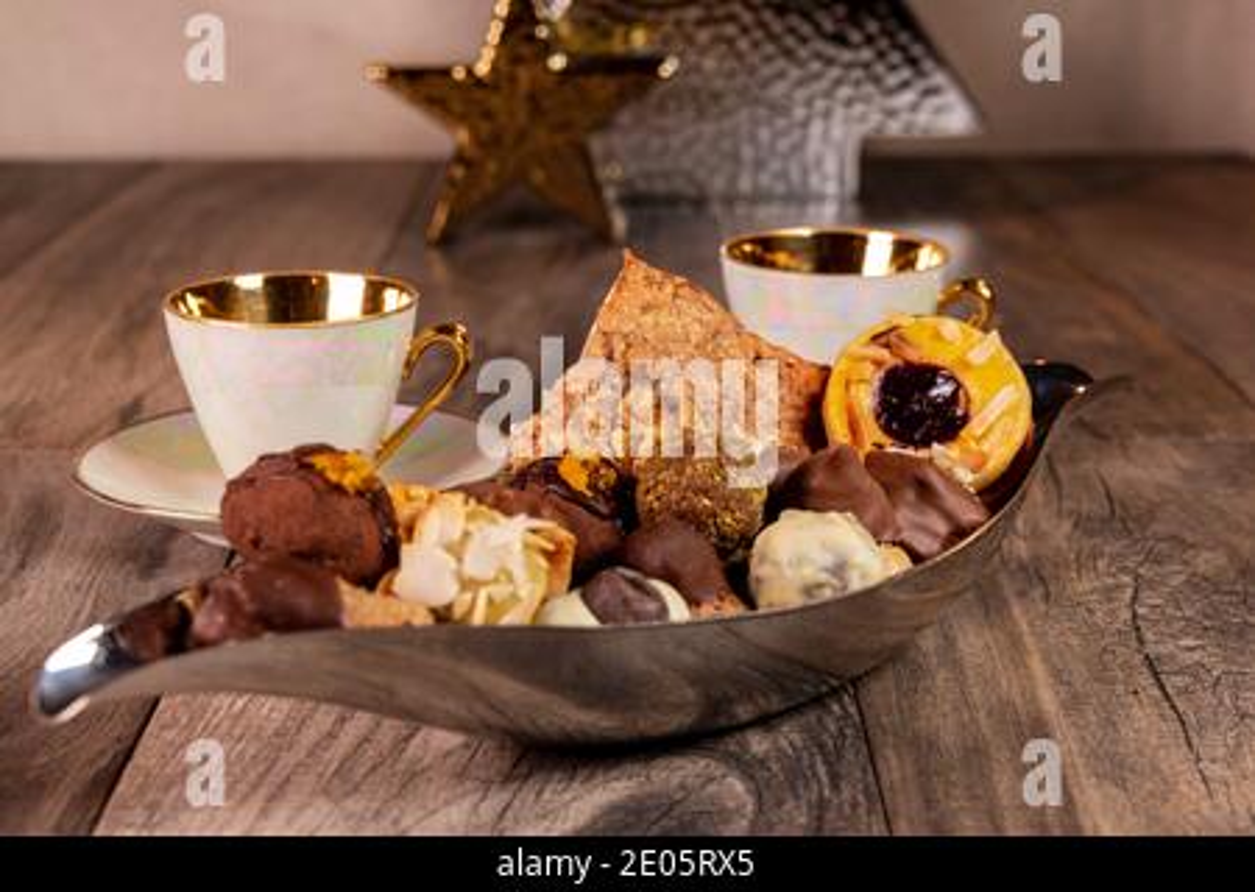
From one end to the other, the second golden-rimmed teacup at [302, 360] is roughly 7.8 cm.
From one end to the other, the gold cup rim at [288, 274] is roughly 6.9 cm.
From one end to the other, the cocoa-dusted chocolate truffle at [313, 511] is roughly 3.8 cm.
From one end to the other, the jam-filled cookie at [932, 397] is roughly 5.2 cm.
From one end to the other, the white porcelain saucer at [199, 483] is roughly 11.5 cm.
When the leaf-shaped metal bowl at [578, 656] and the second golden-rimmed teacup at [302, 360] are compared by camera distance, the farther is the second golden-rimmed teacup.
